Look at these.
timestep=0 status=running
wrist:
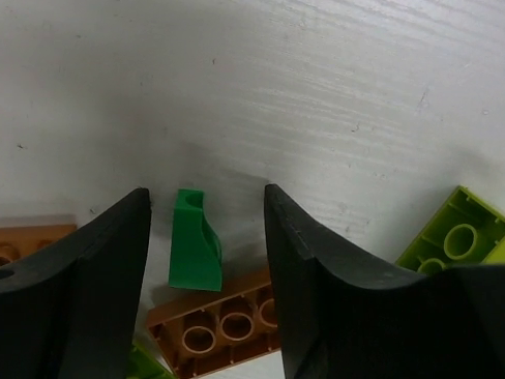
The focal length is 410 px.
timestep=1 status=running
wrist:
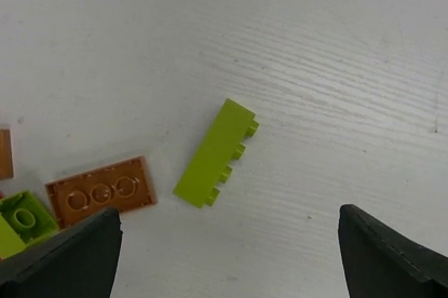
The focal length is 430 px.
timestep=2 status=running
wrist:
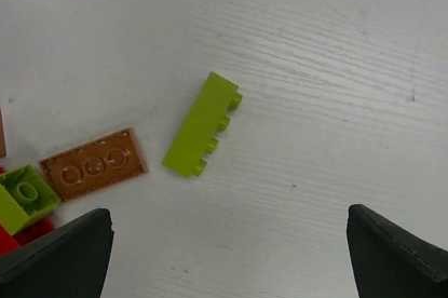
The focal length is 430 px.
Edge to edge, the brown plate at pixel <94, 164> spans 3.1 centimeters.
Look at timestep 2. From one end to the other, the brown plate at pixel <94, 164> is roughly 6.4 centimeters.
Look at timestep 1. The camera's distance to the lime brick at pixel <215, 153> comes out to 24.6 centimeters.
